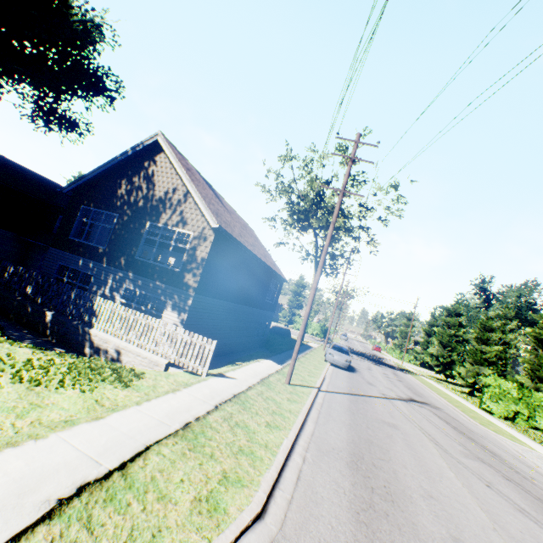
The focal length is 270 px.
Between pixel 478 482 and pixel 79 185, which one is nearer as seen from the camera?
pixel 478 482

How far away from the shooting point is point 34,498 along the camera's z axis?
315 centimetres

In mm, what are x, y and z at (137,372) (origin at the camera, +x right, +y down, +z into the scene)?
(-4037, 3038, 8203)

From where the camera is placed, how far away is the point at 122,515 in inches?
129

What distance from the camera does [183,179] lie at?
1390cm

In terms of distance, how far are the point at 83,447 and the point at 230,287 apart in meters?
12.3

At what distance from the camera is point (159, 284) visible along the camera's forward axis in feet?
44.2

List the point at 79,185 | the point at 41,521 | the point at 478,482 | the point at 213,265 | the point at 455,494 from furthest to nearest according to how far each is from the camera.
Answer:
the point at 79,185, the point at 213,265, the point at 478,482, the point at 455,494, the point at 41,521

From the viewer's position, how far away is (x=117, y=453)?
14.1ft

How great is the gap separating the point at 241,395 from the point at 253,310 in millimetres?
12737

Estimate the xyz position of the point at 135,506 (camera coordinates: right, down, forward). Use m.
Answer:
(-1.73, 2.99, 3.46)

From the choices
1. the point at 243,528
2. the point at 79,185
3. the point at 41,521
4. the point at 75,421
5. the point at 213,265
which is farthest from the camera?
the point at 79,185

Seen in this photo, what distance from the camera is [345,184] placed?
494 inches

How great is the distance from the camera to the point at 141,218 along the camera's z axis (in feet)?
48.0

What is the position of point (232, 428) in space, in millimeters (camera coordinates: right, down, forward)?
(-890, 3610, 6262)

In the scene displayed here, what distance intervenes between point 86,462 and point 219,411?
335 cm

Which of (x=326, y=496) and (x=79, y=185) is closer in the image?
(x=326, y=496)

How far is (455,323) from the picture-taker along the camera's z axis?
40.4 metres

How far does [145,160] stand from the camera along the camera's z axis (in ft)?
50.5

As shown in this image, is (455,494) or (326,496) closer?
(326,496)

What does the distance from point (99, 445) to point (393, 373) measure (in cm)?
3075

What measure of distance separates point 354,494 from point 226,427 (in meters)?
2.91

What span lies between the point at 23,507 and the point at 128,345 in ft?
25.6
